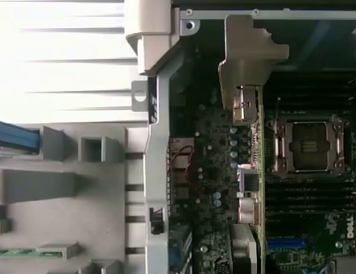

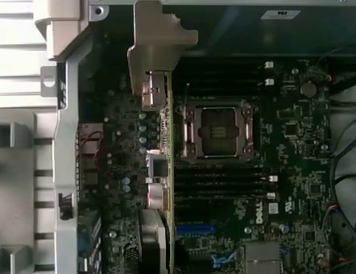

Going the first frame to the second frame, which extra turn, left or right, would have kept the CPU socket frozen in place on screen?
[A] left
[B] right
A
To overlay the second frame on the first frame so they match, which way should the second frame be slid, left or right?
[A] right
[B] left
A
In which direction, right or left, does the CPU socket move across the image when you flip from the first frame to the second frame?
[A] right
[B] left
B
